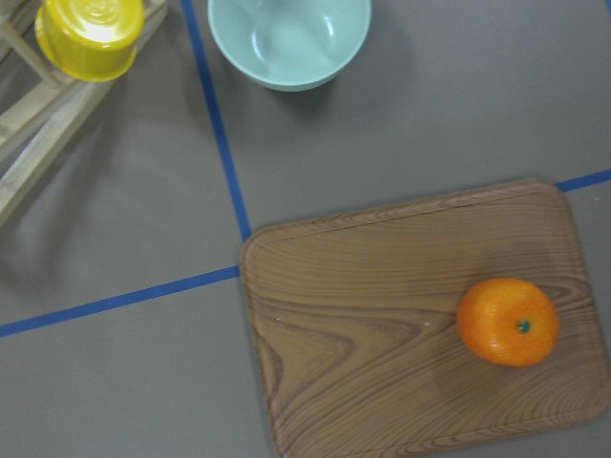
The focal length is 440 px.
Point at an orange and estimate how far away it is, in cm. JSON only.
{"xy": [508, 322], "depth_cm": 35.0}
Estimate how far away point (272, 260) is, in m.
0.399
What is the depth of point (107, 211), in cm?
41.4
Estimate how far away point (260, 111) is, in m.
0.419
